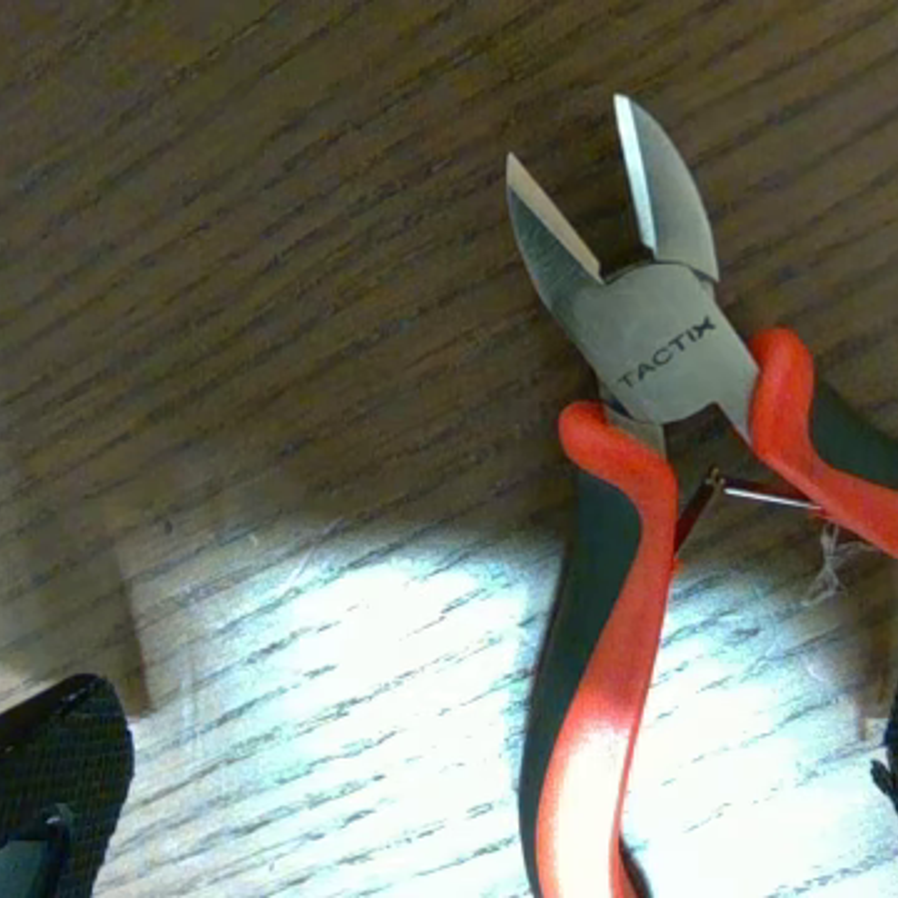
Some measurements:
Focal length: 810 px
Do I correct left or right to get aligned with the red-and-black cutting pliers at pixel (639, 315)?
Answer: Right.
